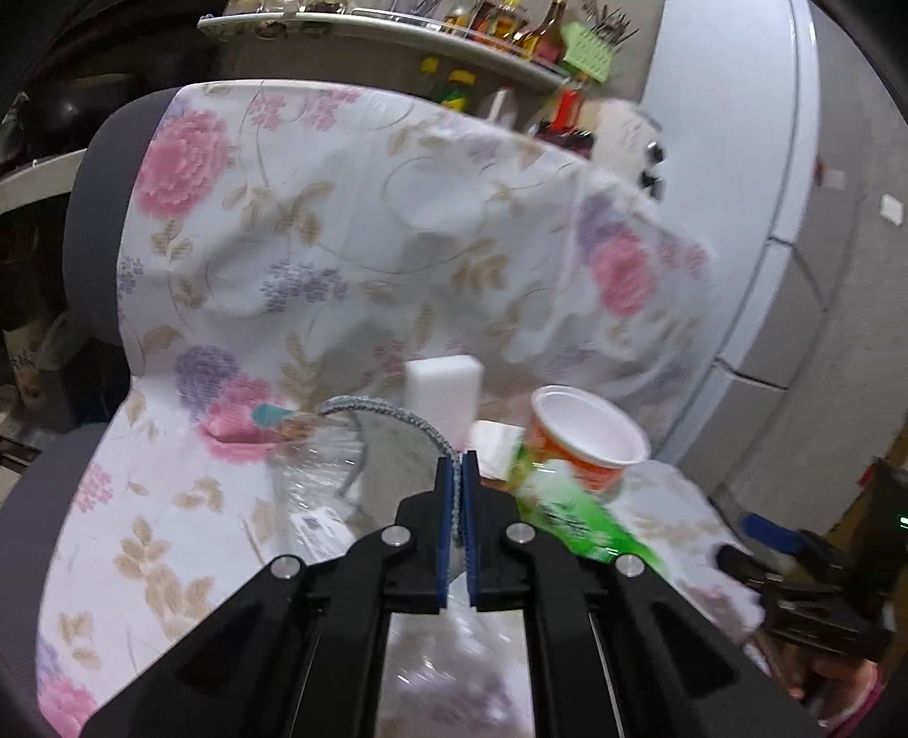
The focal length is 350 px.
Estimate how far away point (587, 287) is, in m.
0.366
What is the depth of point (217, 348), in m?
0.271
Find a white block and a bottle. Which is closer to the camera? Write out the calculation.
White block: pixel (442, 388), depth ≈ 32.8 cm
Bottle: pixel (455, 96), depth ≈ 53.5 cm
Depths: 32.8 < 53.5
Answer: white block
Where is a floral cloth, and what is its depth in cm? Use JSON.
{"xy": [313, 237], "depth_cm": 25.2}
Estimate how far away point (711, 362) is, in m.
0.536
